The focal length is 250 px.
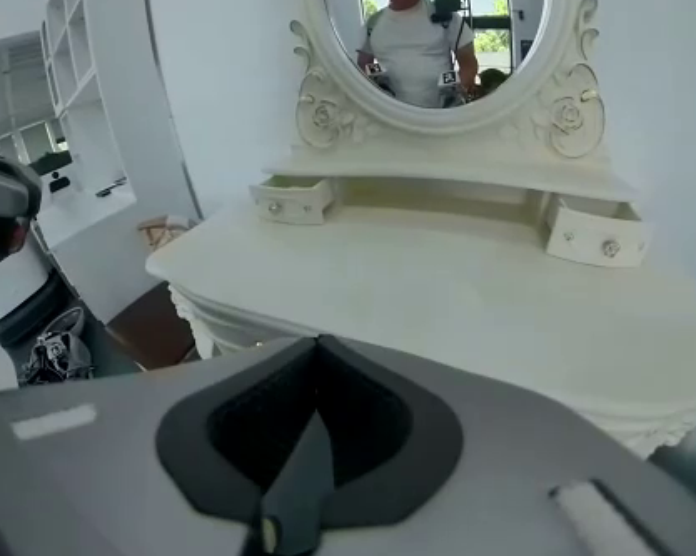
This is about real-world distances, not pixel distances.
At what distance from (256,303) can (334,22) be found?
0.584m

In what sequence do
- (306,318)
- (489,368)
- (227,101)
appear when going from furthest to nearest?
(227,101), (306,318), (489,368)

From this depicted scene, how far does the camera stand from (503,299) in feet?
0.980

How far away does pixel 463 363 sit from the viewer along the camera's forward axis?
0.814 feet

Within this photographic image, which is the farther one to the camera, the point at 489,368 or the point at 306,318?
the point at 306,318

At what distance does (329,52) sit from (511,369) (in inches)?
24.20

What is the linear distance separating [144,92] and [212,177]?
17.29 inches

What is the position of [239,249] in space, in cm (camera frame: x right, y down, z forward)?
(-19.4, -4.6, 42.6)

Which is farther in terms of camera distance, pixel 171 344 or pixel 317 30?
pixel 171 344

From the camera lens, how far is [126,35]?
422 mm

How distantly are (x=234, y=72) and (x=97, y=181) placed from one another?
1109 mm

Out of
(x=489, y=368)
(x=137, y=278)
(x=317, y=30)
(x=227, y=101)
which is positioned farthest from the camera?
(x=137, y=278)

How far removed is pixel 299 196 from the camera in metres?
0.443

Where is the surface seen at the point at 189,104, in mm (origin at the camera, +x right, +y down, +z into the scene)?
(-575, -608, 663)

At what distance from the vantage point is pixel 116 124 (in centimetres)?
55.0

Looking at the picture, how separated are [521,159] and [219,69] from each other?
856mm

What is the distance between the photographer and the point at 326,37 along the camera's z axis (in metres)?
0.376

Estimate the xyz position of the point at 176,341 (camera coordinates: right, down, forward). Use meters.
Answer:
(-0.531, 0.223, 0.703)

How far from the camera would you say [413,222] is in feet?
1.491

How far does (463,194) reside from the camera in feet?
1.654

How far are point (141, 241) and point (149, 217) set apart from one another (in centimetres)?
9.8

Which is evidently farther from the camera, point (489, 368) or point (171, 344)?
point (171, 344)

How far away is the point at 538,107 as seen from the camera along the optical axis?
1.129ft
